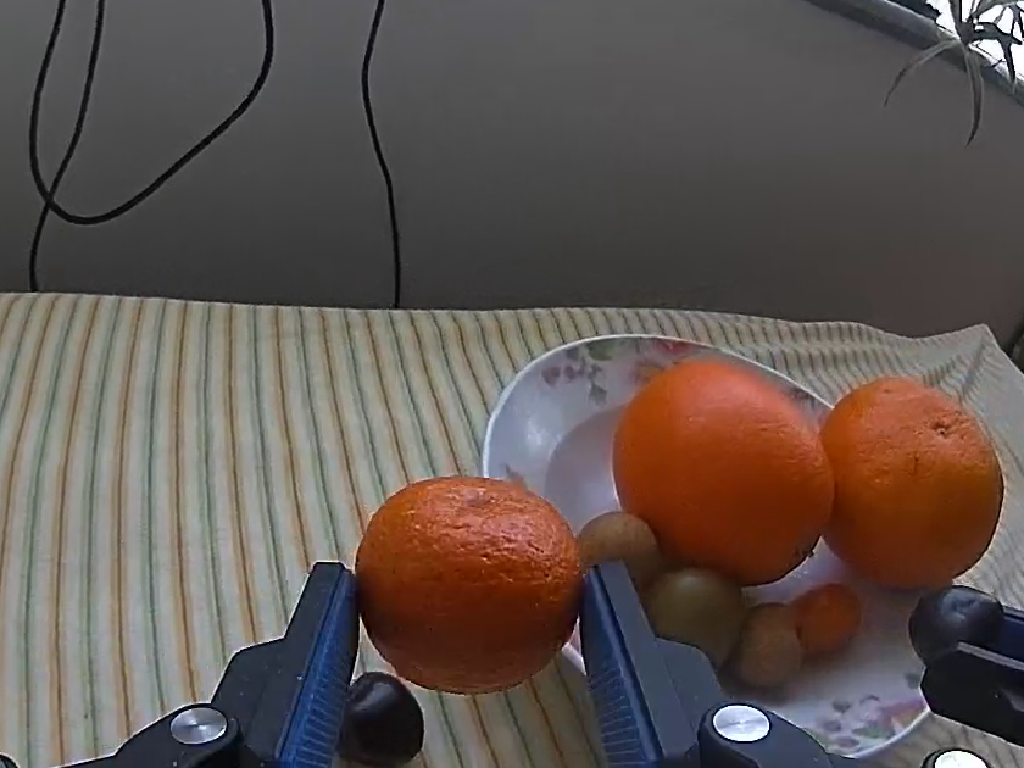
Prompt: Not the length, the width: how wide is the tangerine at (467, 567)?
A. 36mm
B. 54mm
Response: A. 36mm

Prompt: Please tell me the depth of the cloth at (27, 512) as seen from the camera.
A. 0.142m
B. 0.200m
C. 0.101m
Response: B. 0.200m

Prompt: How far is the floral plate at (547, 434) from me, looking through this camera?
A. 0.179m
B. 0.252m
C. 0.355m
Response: B. 0.252m

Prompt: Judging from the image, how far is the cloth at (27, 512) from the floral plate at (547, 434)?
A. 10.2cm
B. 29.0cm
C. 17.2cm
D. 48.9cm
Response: C. 17.2cm

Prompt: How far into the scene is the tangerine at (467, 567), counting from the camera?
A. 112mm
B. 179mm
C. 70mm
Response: A. 112mm

